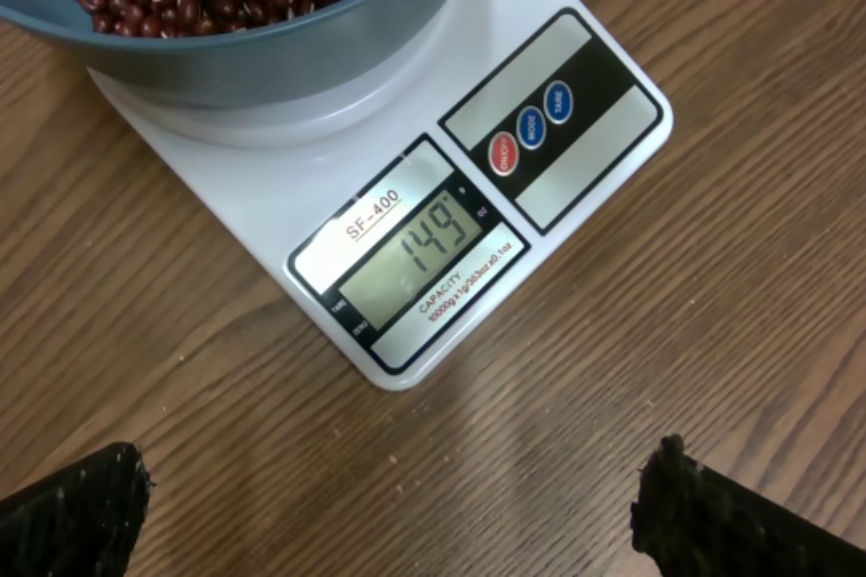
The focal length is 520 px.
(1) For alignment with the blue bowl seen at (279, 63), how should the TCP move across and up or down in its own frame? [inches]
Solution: Left by 1.1 in and up by 2.6 in.
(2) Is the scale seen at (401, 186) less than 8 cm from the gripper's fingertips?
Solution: No.
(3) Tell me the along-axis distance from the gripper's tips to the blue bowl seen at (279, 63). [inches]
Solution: 2.4 in.
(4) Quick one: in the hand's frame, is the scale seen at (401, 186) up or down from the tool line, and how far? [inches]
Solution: Up by 1.0 in.
